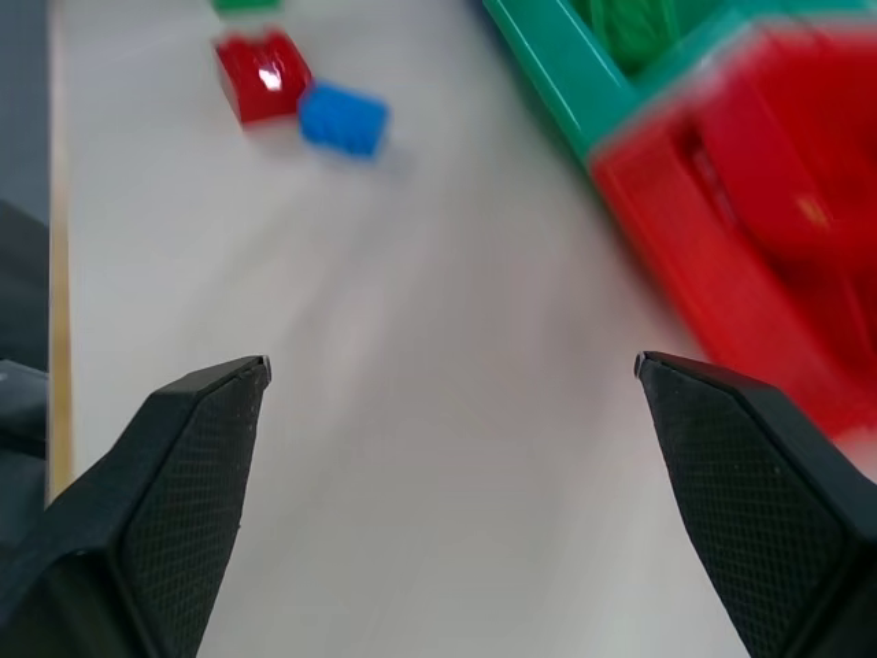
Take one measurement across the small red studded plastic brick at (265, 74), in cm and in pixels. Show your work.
True size ≈ 3.3 cm
Edges: (258, 37), (274, 117)
Apparent size = √((274 − 258)² + (117 − 37)²) = 82 px
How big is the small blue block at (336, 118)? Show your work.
True size ≈ 3.4 cm
Edges: (299, 106), (383, 133)
Apparent size = √((383 − 299)² + (133 − 106)²) = 88 px
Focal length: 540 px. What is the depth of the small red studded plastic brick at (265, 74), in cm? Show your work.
Depth = focal length × true size ÷ apparent size = 540 × 3.3 ÷ 82 = 21.7 cm
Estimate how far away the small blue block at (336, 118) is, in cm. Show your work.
Depth = focal length × true size ÷ apparent size = 540 × 3.4 ÷ 88 = 20.9 cm
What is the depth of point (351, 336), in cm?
18.8
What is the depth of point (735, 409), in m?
0.07
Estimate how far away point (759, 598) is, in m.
0.07
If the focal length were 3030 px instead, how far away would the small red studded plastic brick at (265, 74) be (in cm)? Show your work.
Depth = focal length × true size ÷ apparent size = 3030 × 3.3 ÷ 82 = 121.9 cm
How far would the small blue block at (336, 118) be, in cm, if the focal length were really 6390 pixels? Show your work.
Depth = focal length × true size ÷ apparent size = 6390 × 3.4 ÷ 88 = 246.9 cm
